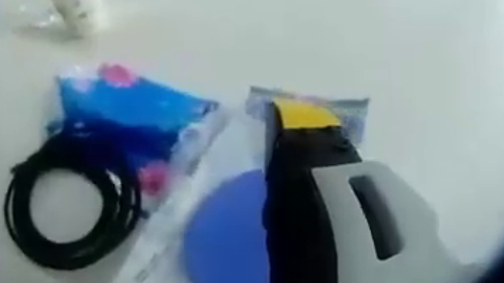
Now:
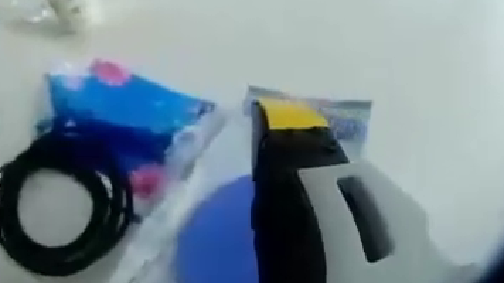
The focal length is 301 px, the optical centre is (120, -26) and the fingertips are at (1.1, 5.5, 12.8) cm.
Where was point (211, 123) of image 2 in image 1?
[215, 122]
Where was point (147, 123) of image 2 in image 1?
[154, 122]
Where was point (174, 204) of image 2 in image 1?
[180, 199]
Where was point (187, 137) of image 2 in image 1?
[192, 135]
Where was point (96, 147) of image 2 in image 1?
[106, 147]
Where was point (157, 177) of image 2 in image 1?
[164, 174]
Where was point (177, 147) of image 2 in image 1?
[183, 144]
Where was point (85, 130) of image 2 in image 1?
[95, 131]
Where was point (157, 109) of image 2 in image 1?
[163, 109]
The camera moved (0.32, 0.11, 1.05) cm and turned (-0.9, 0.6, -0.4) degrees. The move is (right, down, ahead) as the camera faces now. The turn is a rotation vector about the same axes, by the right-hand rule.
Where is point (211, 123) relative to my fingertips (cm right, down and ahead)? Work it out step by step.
In image 1: (215, 122)
Lens distortion: too large to triangulate
Depth ≈ 18.8 cm
Right of the camera ≈ 6.5 cm
Down from the camera ≈ 10.6 cm
Offset = (right, down, depth) − fingertips = (6.5, 10.6, 18.8) − (1.1, 5.5, 12.8) = (5.4, 5.1, 6.0) cm
Would the fingertips close on that exact spot? no
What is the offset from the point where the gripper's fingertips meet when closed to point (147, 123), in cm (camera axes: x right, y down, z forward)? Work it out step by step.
In image 1: (154, 122)
Lens distortion: too large to triangulate
Depth ≈ 17.8 cm
Right of the camera ≈ 1.8 cm
Down from the camera ≈ 9.7 cm
Offset = (right, down, depth) − fingertips = (1.8, 9.7, 17.8) − (1.1, 5.5, 12.8) = (0.7, 4.2, 5.0) cm
Would the fingertips close on that exact spot? no
